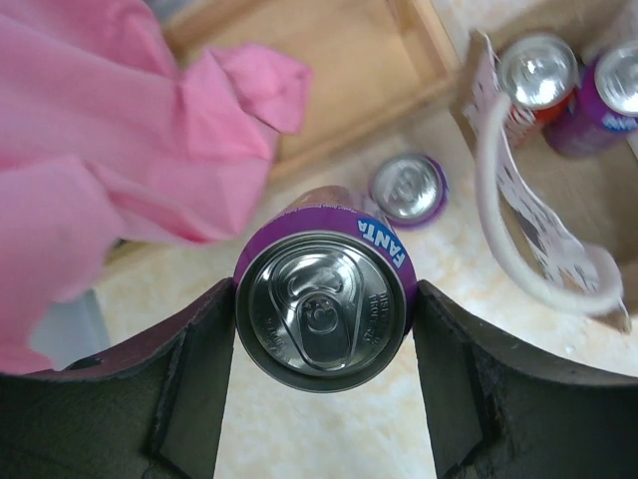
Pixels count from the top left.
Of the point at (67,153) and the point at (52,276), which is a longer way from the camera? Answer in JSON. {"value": "point at (67,153)"}
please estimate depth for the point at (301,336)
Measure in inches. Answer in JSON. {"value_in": 4.9}
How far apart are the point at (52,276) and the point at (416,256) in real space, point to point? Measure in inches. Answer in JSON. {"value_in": 12.7}
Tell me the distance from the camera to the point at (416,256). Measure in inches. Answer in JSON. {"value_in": 16.4}
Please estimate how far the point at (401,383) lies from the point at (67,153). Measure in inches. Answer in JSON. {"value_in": 14.6}
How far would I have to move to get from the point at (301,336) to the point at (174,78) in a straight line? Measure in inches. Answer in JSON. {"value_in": 16.2}
